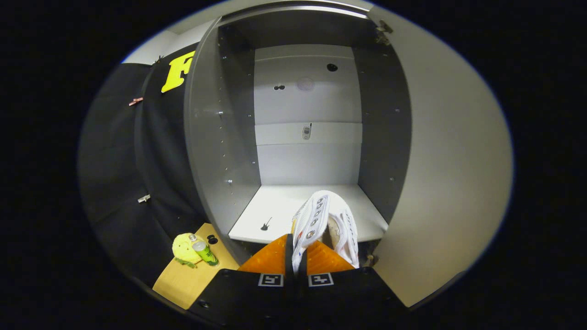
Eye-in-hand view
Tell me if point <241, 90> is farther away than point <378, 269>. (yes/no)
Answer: Yes.
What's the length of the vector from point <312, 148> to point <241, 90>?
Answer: 29.8 centimeters.
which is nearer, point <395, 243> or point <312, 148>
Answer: Point <395, 243>.
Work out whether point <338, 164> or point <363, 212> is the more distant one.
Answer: Point <338, 164>.
